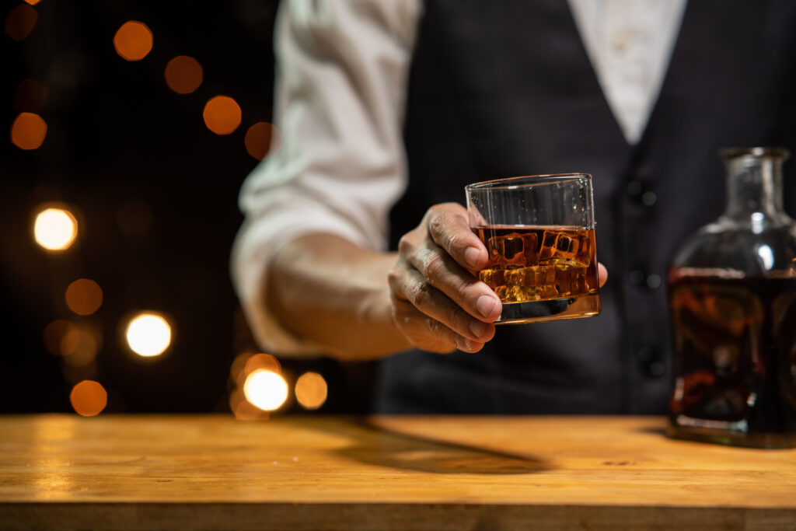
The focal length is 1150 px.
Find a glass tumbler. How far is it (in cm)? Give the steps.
Position in the image: (538, 245)
Edge pixels: (516, 176), (562, 319)
Apparent size = √((562 − 516)² + (319 − 176)²) = 150 px
True size ≈ 9.3 cm
Distance from the camera = focal length × true size / apparent size = 1150 × 9.3 / 150 = 71.3 cm
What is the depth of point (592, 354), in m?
1.07
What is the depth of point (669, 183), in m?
1.06
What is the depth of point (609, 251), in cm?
105.7
